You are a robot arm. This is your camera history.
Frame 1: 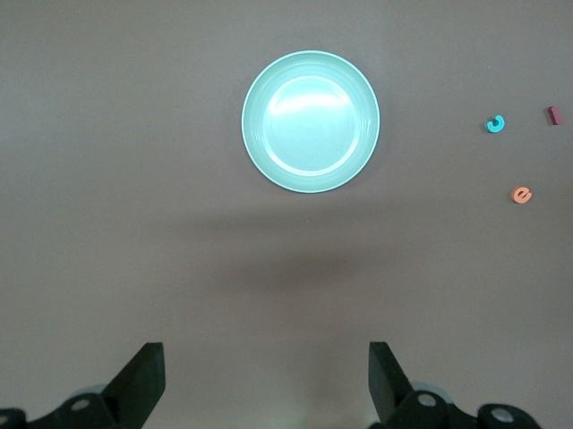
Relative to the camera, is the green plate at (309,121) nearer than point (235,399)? Yes.
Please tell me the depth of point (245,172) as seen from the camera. 535 mm.
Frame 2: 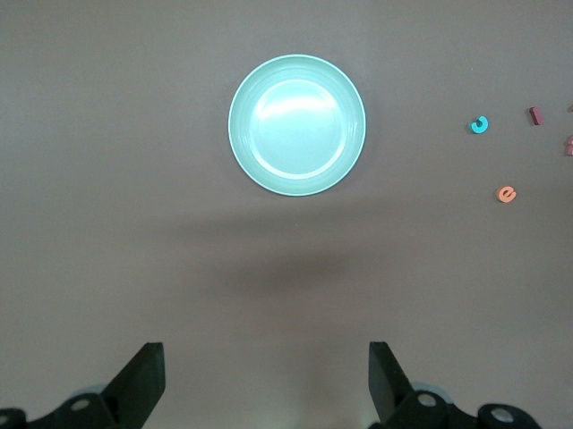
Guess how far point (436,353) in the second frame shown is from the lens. 606 mm.
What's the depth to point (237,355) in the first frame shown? 608 mm.
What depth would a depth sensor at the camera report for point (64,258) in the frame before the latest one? 572 mm.
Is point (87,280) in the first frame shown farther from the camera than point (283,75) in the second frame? Yes.
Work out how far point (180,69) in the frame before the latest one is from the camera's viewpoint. 503 mm.
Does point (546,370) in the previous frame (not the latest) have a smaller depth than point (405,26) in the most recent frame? No.
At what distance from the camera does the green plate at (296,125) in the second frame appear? 516 mm.
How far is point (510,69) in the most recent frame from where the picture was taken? 505 mm.
